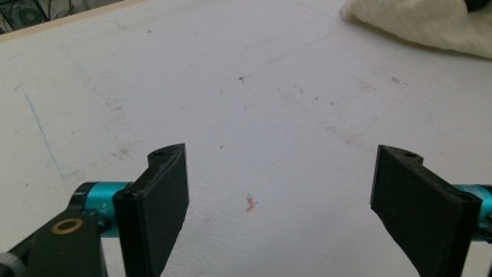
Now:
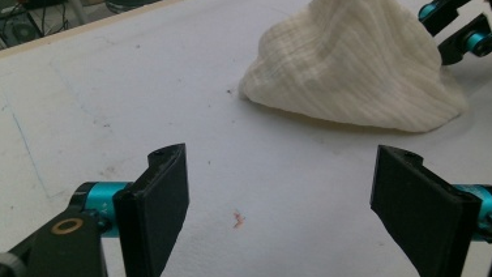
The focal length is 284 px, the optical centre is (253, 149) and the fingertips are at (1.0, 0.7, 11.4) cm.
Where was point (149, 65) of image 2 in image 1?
[160, 51]
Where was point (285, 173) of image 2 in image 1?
[297, 159]
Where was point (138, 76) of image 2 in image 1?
[150, 60]
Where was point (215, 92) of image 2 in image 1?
[227, 78]
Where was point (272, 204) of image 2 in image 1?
[284, 189]
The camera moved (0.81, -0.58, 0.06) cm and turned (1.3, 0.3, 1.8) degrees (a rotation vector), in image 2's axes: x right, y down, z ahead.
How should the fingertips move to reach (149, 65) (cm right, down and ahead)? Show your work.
In image 1: (160, 51)
Lens distortion: small
Corrected for the turn = (160, 51) rotated by (-1.3, -0.3, -1.8) degrees = (156, 61)
Disparity in x = 156 - 149 = 7 px, too small to triangulate
Depth by eye ≈ 31.4 cm
Right of the camera = (x - centre x) × depth / focal length = (149 - 253) × 31.4 / 284 = -11.5 cm
Down from the camera = (y - centre y) × depth / focal length = (65 - 149) × 31.4 / 284 = -9.3 cm
Offset = (right, down, depth) - fingertips = (-11.5, -9.3, 31.4) - (1.0, 0.7, 11.4) = (-12.5, -10.0, 20.0) cm
If I closed now, would that point be between the fingertips? no
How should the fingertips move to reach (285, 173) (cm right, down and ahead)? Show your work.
In image 1: (297, 159)
Lens distortion: small
Corrected for the turn = (297, 159) rotated by (-1.3, -0.3, -1.8) degrees = (296, 164)
Disparity in x = 296 - 285 = 11 px
Pixels from centre = 296 - 253 = 43 px
Depth = (focal length × move right - pixels from centre × move ahead) / disparity = (284 × 0.81 - 43 × 0.06) / 11 = (230.04 - 2.58) / 11 = 227.46 / 11 = 20.7 cm
Right of the camera = (x - centre x) × depth / focal length = (285 - 253) × 20.7 / 284 = 2.3 cm
Down from the camera = (y - centre y) × depth / focal length = (173 - 149) × 20.7 / 284 = 1.7 cm
Offset = (right, down, depth) - fingertips = (2.3, 1.7, 20.7) - (1.0, 0.7, 11.4) = (1.3, 1.0, 9.3) cm
If I closed now, would that point be between the fingertips? no
